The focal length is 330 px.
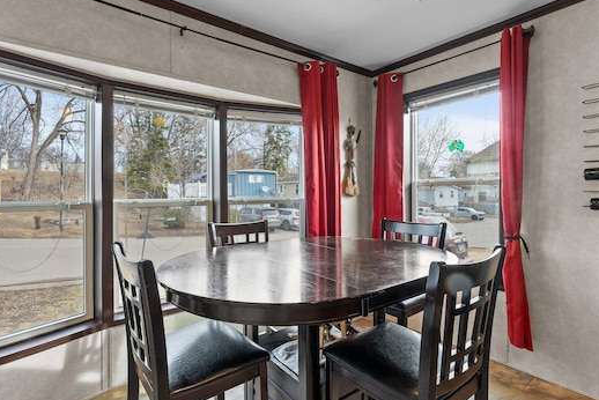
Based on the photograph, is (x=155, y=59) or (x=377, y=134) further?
(x=377, y=134)

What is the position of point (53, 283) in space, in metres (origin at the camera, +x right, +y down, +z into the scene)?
(-1.53, 0.52, 1.93)

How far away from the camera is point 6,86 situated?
1698 millimetres

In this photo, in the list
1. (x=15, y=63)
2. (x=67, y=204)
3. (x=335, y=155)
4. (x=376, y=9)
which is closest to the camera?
(x=15, y=63)

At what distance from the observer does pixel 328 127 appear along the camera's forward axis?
3.00 metres

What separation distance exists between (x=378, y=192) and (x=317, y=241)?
1190 mm

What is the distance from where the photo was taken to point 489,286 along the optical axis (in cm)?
134

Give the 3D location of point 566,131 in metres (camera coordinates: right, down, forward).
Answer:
(1.76, -0.46, 2.34)

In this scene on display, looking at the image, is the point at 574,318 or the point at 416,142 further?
the point at 416,142

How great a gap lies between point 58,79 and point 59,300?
1.37 m

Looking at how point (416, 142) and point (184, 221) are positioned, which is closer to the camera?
point (184, 221)

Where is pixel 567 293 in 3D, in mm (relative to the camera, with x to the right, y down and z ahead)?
(1753, 612, 2351)

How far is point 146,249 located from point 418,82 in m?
2.79

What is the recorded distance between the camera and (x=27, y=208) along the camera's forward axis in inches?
70.7

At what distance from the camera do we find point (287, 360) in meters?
1.67

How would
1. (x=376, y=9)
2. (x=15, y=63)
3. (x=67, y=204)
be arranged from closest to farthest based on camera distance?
(x=15, y=63) < (x=67, y=204) < (x=376, y=9)

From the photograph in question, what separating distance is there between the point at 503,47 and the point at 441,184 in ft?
3.87

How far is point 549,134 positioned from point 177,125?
267 cm

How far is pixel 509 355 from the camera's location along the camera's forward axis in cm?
261

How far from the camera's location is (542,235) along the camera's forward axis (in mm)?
2445

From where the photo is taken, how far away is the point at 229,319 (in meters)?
1.09

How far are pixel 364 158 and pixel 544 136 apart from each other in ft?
4.84

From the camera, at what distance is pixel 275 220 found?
120 inches
